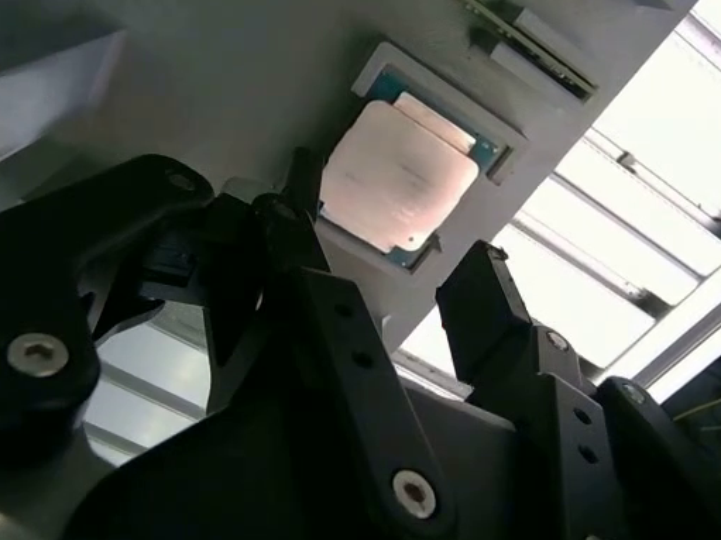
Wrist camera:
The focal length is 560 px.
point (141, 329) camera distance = 234 millimeters
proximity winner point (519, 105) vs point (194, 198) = point (194, 198)
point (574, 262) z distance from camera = 218 millimeters
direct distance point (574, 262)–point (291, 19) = 138 millimeters
